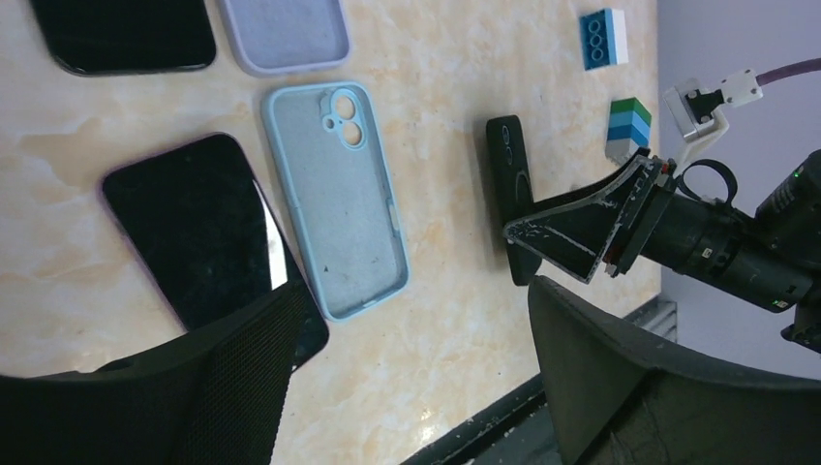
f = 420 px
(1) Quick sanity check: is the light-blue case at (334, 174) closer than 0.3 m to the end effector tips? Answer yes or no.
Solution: yes
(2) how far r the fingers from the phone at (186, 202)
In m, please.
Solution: about 0.139 m
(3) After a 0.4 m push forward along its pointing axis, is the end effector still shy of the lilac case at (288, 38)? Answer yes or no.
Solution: no
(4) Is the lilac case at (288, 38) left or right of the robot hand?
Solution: left
